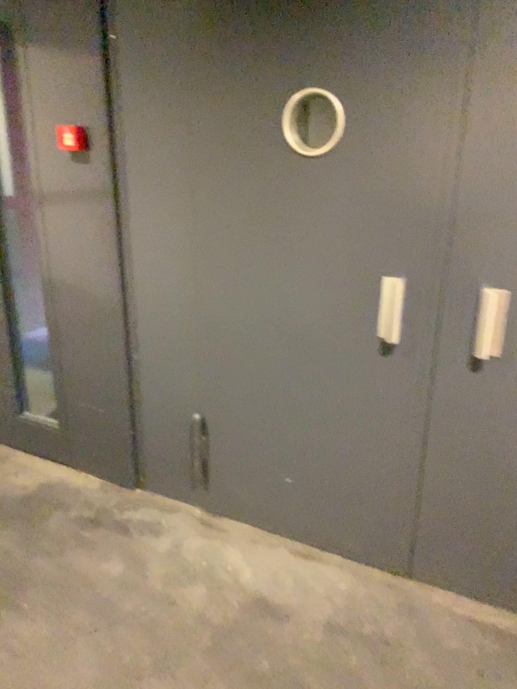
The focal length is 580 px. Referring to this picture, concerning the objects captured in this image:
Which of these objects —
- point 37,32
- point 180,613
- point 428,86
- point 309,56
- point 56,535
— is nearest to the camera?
point 428,86

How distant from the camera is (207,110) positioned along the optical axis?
193cm

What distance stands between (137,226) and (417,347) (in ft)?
3.70

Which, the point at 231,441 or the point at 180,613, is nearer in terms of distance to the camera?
the point at 180,613

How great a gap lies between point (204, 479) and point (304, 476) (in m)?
0.47

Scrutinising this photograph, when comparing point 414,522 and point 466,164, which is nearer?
point 466,164

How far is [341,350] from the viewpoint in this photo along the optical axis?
1.96m

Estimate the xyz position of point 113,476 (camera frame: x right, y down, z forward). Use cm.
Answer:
(-66, 64, 265)

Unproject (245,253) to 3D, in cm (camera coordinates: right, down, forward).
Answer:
(-4, -29, 203)

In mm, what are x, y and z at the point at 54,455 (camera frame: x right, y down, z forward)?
(-991, 575, 2816)

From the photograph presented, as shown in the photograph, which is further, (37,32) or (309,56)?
(37,32)

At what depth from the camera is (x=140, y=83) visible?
2.02m

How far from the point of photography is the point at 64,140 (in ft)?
7.22

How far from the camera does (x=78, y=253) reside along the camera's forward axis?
234cm

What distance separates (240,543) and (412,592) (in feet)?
2.19

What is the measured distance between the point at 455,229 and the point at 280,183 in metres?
0.57

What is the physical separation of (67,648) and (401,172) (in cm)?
177

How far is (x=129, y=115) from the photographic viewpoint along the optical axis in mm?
2078

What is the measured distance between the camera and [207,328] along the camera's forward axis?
7.21ft

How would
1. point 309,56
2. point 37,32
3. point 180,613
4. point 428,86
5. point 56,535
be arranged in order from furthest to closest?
point 56,535 → point 37,32 → point 180,613 → point 309,56 → point 428,86

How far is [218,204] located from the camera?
2.02 metres

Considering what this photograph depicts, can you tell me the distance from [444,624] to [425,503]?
385mm

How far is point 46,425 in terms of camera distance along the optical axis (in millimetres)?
2830
